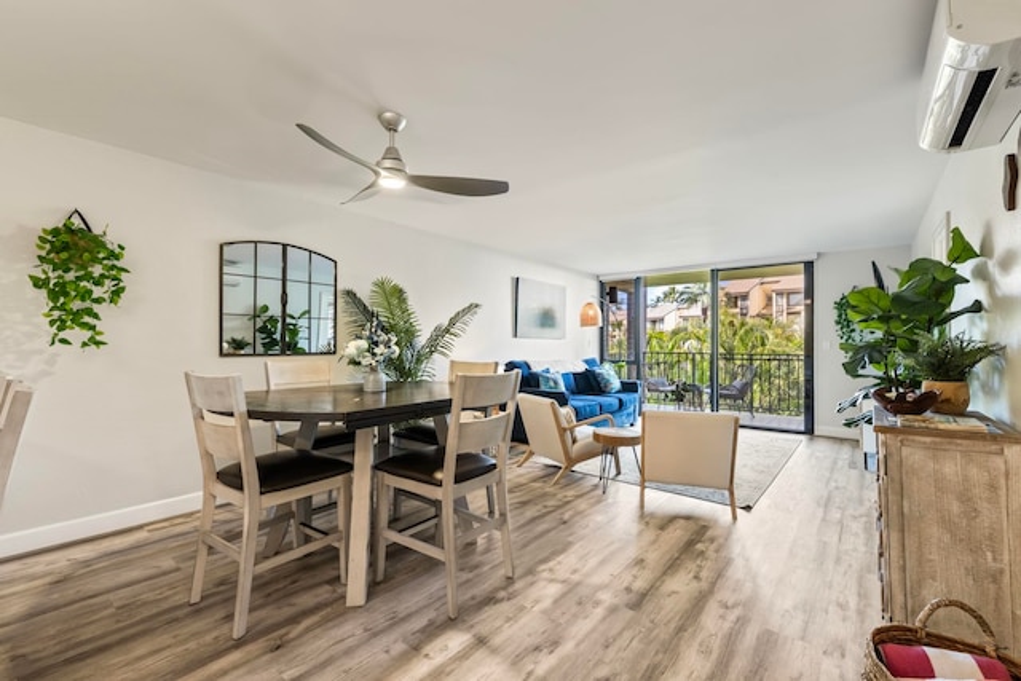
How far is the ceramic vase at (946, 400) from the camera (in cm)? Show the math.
Edges: (922, 389), (969, 389)
Physical size: about 19.5 cm
Size in pixels = 969 - 922 = 47 px
Focal length: about 440 px
Distance from the camera = focal length * physical size / size in pixels = 440 * 19.5 / 47 = 182.6 cm
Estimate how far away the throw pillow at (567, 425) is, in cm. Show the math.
Edges: (565, 405), (572, 445)
Physical size: about 33.7 cm
Size in pixels = sqrt((572 - 565)^2 + (445 - 405)^2) = 41 px
Distance from the camera = focal length * physical size / size in pixels = 440 * 33.7 / 41 = 361.7 cm
